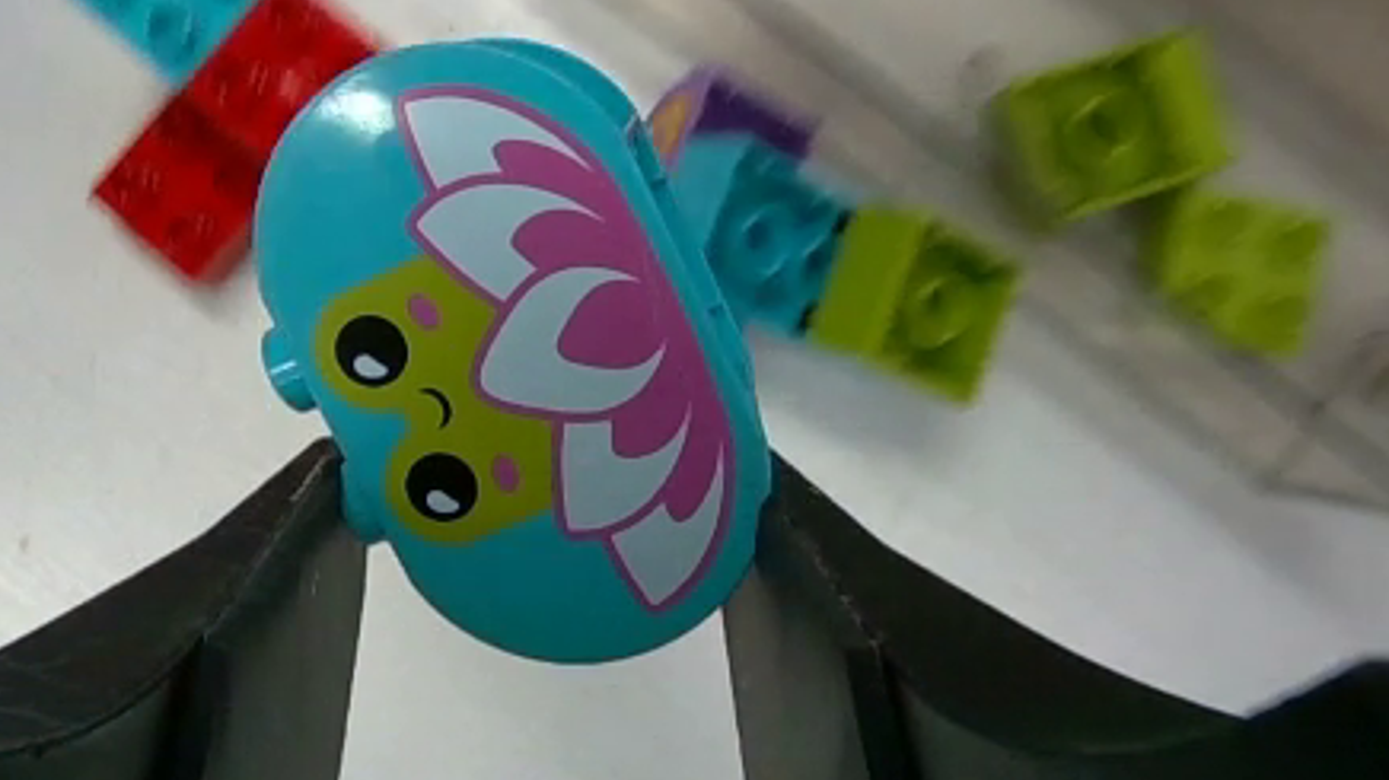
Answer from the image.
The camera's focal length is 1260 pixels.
Q: How far does the camera sit from the square lime green four-bump brick @ column 915, row 300? Measure in centimeters.
A: The depth is 23.7 cm.
Q: How wide do my fingers need to spread to hold the square lime green four-bump brick @ column 915, row 300? Measure in centimeters.
A: Somewhere near 3.4 cm.
